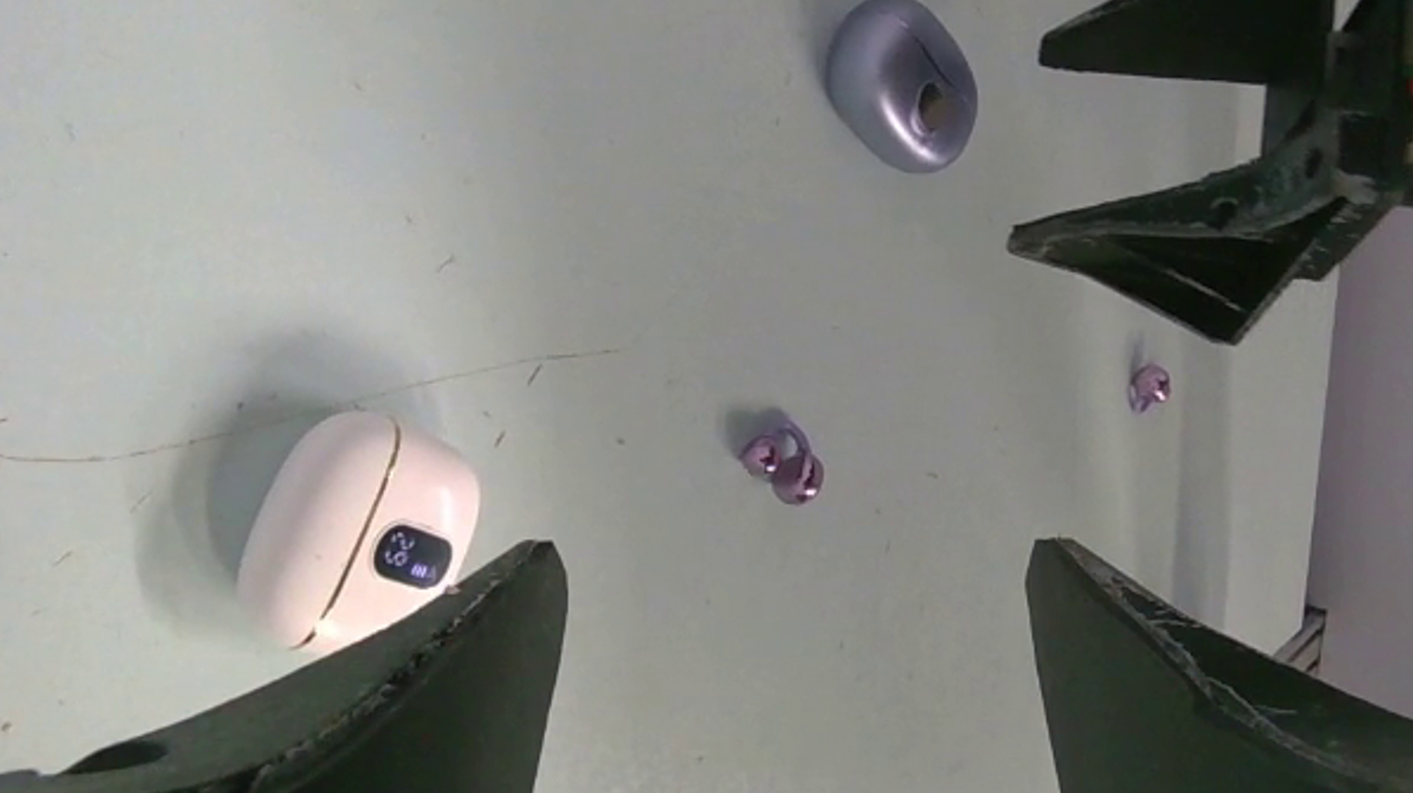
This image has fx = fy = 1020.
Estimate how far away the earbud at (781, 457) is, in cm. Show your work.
True span ≈ 2.7 cm
Edges: (760, 436), (818, 494)
Span in pixels = √((818 − 760)² + (494 − 436)²) = 82 px
Depth = focal length × true span ÷ span in pixels = 1020 × 2.7 ÷ 82 = 33.6 cm
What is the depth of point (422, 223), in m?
0.240
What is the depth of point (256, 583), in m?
0.209
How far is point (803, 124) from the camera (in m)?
0.330
